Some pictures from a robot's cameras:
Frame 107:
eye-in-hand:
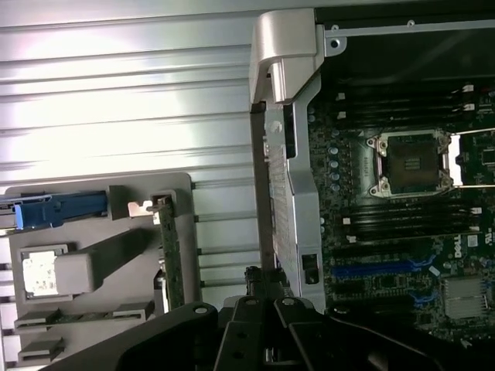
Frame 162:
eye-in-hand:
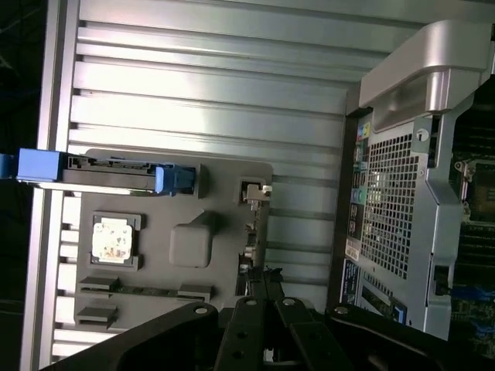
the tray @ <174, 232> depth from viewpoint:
21.7cm.
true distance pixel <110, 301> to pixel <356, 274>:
28.9cm.
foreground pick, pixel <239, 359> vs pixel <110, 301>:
Pixel <239, 359>.
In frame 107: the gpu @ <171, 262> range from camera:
29.7cm.
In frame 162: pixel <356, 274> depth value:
34.9cm.
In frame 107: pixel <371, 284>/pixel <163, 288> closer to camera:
Pixel <163, 288>.
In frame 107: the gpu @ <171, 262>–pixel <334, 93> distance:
25.2cm.
